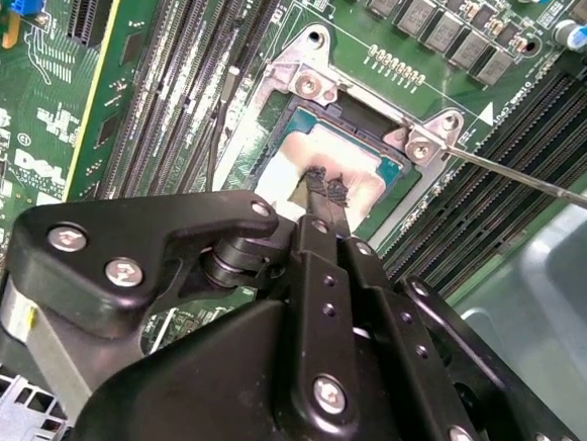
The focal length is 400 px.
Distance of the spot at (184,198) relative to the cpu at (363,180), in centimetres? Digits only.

7.5

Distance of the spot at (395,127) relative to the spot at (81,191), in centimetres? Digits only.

11.5

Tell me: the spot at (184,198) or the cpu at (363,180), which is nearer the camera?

spot at (184,198)

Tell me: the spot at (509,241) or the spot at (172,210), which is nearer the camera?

spot at (172,210)

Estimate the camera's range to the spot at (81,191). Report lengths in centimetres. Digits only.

14.2

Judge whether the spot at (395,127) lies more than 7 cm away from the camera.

yes

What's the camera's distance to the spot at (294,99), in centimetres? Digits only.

13.9

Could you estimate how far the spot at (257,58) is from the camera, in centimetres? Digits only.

13.5

